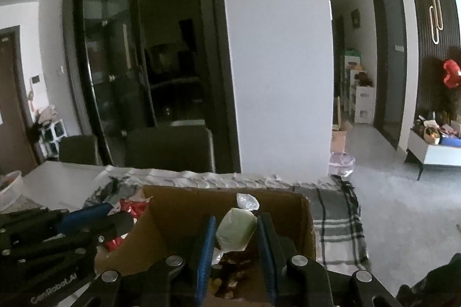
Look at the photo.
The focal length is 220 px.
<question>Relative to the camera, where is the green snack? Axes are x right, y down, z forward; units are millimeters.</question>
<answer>0, 38, 114</answer>
